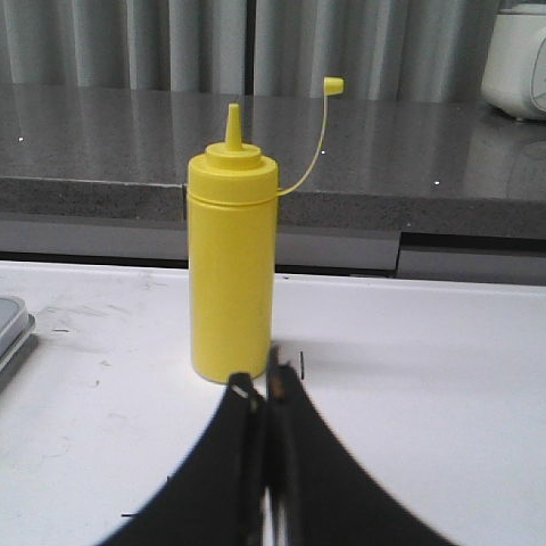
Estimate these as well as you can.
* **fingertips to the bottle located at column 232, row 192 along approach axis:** 24.8 centimetres
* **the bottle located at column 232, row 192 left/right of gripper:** left
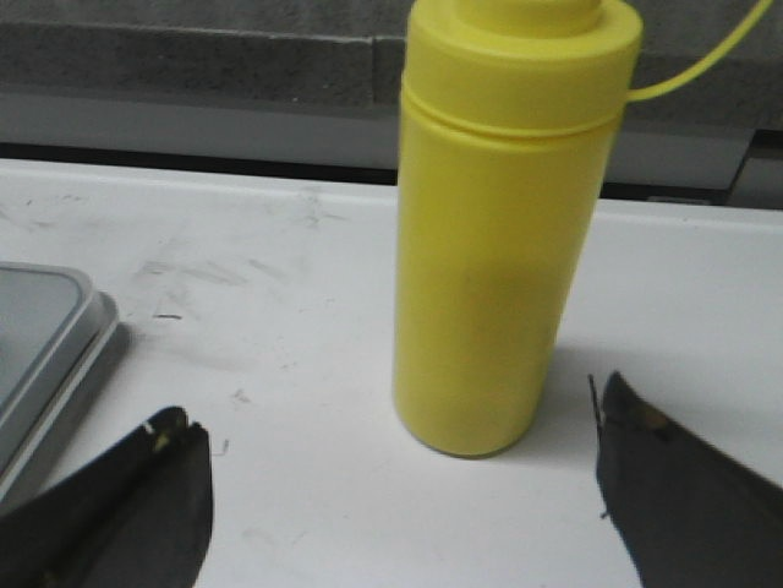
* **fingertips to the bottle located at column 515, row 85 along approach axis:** 4.5 centimetres
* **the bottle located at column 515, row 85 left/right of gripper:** right
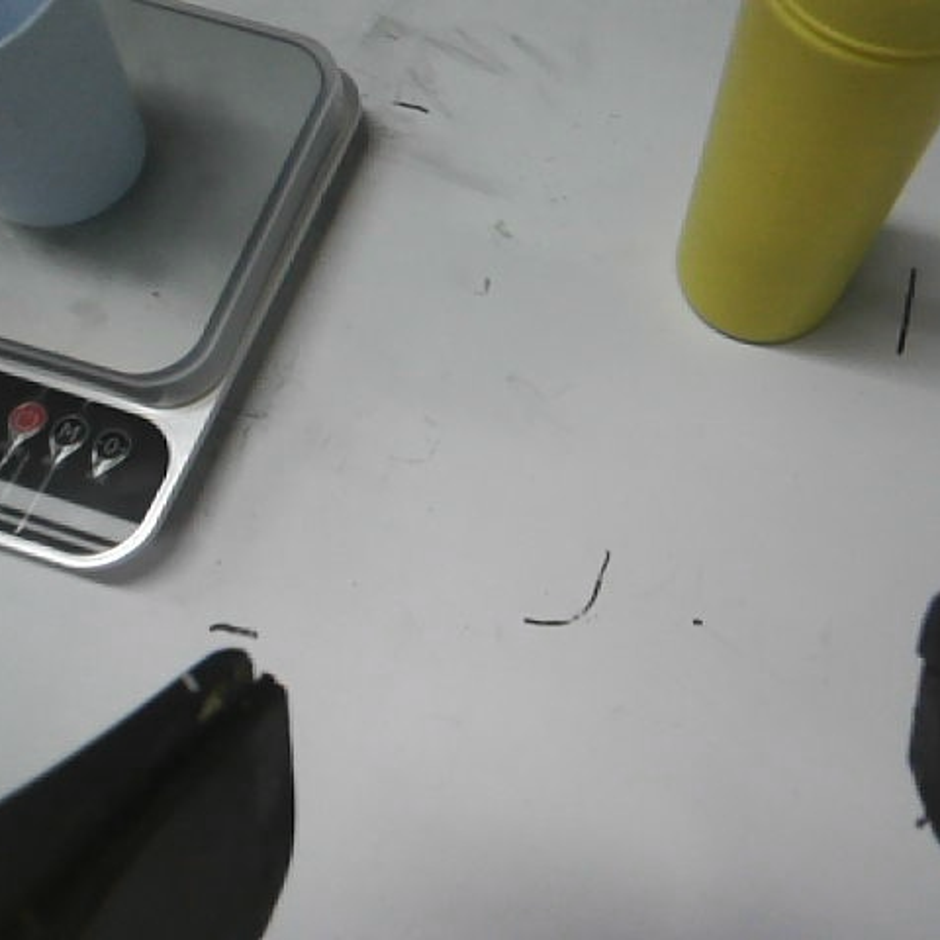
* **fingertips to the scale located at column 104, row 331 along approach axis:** 20.0 centimetres
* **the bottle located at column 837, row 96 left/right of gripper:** right
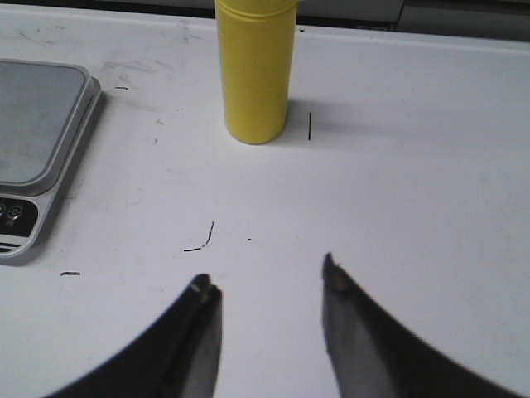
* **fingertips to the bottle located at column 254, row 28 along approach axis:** 21.0 centimetres
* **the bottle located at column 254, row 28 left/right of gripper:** left
